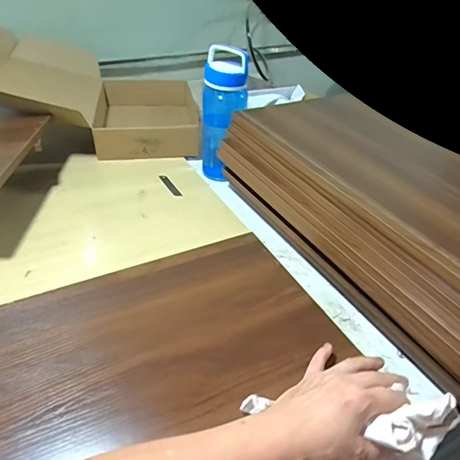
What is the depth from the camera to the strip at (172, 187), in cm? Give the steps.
Edge pixels: (161, 175), (179, 196)
Real size parallel to the image plane ≈ 6.6 cm
Size in pixels = √((179 − 161)² + (196 − 175)²) = 28 px
Focal length ≈ 390 px
Depth = focal length × real size / size in pixels = 390 × 6.6 / 28 = 91.9 cm
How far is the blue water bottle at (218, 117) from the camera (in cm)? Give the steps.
Edge pixels: (226, 45), (222, 181)
Real size parallel to the image plane ≈ 31.1 cm
Size in pixels = √((226 − 222)² + (181 − 45)²) = 136 px
Depth = focal length × real size / size in pixels = 390 × 31.1 / 136 = 89.2 cm
